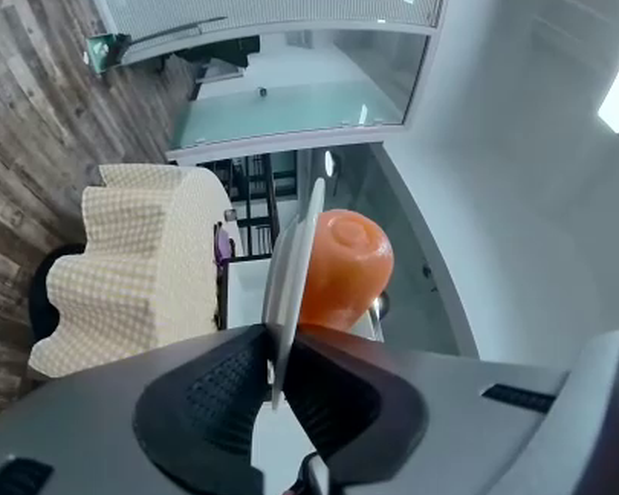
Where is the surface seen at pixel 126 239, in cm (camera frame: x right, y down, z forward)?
(-36.1, -0.6, 37.4)

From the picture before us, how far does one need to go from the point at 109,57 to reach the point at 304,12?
3.841ft

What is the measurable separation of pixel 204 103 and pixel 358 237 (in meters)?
2.68

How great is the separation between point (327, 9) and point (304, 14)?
5.57 inches

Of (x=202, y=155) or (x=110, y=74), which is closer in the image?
(x=110, y=74)

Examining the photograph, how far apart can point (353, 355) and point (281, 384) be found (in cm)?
4.8

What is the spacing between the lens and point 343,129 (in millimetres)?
1770

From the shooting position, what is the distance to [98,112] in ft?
2.53

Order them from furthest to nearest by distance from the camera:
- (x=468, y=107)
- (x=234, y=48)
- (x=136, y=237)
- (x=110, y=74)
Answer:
(x=468, y=107) > (x=234, y=48) > (x=110, y=74) > (x=136, y=237)

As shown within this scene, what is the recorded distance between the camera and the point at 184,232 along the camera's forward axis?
0.48 meters

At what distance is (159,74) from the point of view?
138.2 centimetres

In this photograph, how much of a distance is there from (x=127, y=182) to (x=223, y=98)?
83.29 inches

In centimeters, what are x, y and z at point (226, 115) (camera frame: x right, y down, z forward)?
(-76.3, -124.6, 185.5)

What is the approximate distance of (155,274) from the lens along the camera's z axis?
1.151 feet

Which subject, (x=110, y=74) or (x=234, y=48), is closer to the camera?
(x=110, y=74)

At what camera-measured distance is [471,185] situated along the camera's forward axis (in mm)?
1796

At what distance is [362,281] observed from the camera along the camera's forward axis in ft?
0.35

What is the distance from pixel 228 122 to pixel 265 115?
1.136 feet

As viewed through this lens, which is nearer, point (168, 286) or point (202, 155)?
point (168, 286)

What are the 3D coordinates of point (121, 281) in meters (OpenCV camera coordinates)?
(-0.318, 0.070, 0.321)

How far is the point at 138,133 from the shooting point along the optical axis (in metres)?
1.18

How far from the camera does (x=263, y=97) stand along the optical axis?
6.571 ft

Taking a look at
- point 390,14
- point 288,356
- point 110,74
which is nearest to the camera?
point 288,356
